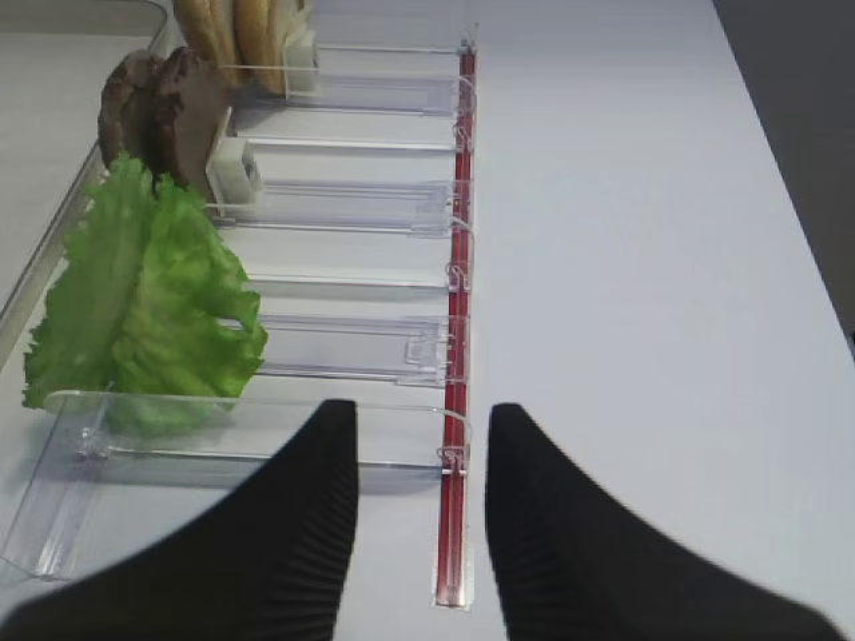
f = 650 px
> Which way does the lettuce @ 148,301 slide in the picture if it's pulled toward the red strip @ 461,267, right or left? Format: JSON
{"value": "right"}
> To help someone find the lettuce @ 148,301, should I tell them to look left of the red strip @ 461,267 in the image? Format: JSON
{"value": "yes"}
